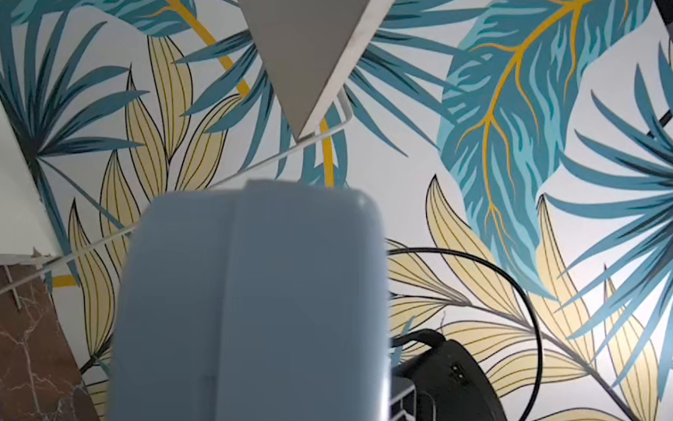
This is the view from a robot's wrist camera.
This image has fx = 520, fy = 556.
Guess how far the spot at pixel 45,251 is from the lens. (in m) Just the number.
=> 0.273
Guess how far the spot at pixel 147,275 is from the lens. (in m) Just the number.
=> 0.070
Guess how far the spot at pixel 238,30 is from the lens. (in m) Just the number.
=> 0.778
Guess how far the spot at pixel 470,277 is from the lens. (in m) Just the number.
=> 0.816
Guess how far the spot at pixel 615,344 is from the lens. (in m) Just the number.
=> 0.854
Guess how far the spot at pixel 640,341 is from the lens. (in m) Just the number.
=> 0.861
